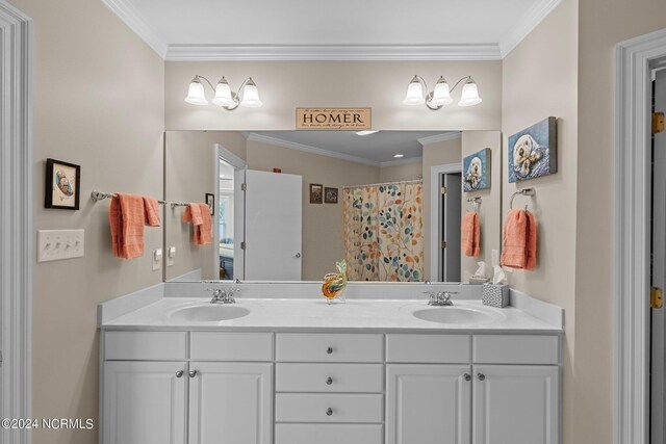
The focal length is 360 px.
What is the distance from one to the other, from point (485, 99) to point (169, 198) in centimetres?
202

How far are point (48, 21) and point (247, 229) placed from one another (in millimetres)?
1326

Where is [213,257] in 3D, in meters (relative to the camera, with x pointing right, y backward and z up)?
(-0.75, -2.27, -0.22)

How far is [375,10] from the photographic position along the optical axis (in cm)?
181

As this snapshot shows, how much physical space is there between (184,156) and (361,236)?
121 cm

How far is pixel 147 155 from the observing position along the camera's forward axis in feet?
6.70

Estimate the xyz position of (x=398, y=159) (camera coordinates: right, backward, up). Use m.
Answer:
(0.40, -2.24, 0.39)

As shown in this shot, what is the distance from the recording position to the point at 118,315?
1762mm

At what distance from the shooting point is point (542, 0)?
171 centimetres

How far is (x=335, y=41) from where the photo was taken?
2.10 meters

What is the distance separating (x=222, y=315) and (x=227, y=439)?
2.11ft

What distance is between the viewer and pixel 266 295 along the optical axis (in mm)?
2238

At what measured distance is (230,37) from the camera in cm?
208

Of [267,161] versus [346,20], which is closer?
[346,20]

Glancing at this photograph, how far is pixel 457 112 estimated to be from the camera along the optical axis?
2195 mm

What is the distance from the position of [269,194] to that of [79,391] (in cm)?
134

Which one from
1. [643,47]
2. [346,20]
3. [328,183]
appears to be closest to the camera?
[643,47]

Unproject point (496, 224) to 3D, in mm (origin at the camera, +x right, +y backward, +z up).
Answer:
(984, -2158, -12)

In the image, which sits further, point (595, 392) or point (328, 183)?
point (328, 183)

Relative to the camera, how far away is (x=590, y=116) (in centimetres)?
151

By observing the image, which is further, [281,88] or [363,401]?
[281,88]

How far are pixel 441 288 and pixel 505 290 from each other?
358 millimetres

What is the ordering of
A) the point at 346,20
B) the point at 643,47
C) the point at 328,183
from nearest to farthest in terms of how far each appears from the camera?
the point at 643,47 → the point at 346,20 → the point at 328,183
